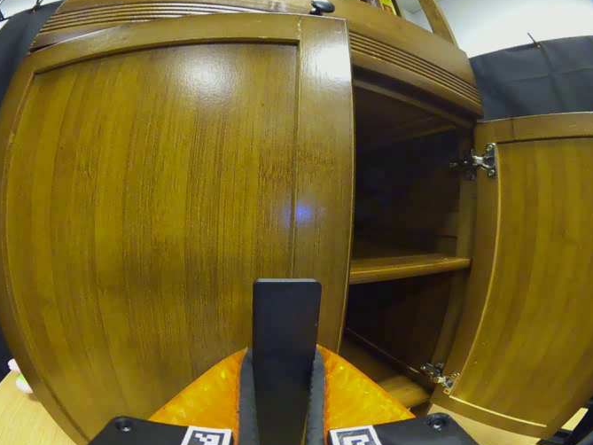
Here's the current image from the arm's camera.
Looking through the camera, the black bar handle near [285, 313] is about 11.7 centimetres away.
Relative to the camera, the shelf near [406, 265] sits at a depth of 32.4 centimetres.
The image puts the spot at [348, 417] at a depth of 7.5 centimetres.
